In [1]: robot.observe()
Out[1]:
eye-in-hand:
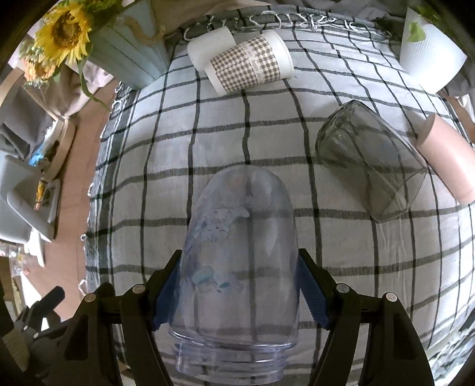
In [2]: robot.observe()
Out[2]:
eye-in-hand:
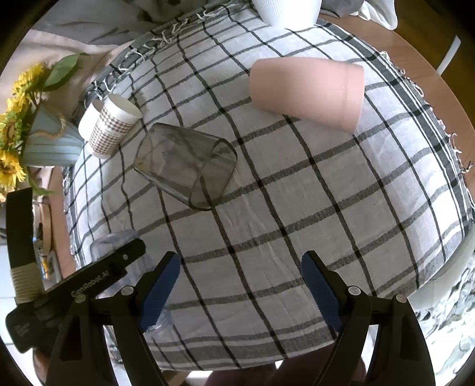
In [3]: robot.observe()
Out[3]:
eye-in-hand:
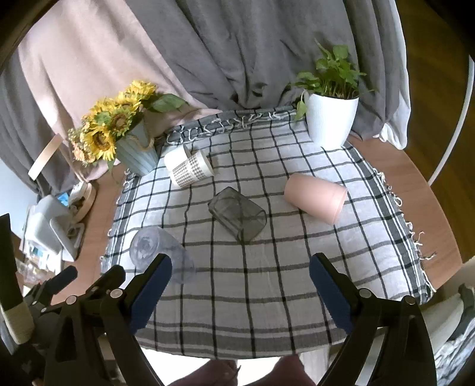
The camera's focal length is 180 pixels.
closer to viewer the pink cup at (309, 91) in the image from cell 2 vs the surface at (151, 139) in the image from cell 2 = the pink cup at (309, 91) in the image from cell 2
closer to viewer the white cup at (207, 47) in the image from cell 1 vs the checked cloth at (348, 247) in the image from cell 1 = the checked cloth
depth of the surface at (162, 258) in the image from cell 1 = 17 cm
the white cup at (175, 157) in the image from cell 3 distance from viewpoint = 44 cm
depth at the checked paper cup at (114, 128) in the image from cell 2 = 21 cm
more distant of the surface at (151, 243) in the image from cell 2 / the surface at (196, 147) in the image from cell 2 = the surface at (151, 243) in the image from cell 2
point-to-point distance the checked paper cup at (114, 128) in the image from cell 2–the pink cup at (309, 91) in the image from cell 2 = 26 cm
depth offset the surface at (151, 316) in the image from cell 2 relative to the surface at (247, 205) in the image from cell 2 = -12 cm
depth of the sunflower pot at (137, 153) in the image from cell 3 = 45 cm
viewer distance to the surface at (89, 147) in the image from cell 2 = 21 cm
